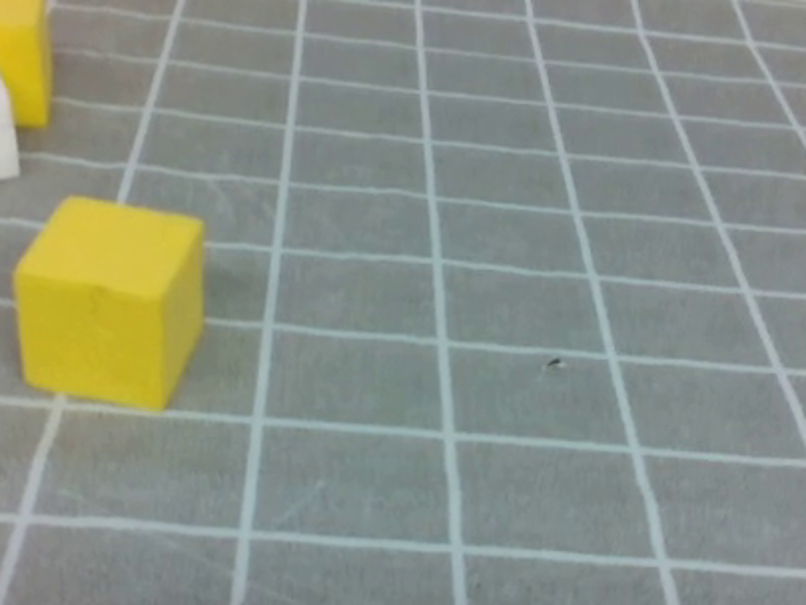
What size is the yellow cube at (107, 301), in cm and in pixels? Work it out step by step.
True size: about 4.9 cm
Endpoints: (91, 398), (125, 205)
Size in pixels = sqrt((125 - 91)^2 + (398 - 205)^2) = 196 px
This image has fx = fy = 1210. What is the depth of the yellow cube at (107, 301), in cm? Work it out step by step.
Distance = focal length * true size / size in pixels = 1210 * 4.9 / 196 = 30.2 cm
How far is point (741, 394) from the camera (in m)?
0.335
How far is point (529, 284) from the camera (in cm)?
36.5
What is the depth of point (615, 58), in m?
0.499
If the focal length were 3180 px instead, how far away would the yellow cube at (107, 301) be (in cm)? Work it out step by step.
Distance = focal length * true size / size in pixels = 3180 * 4.9 / 196 = 79.5 cm
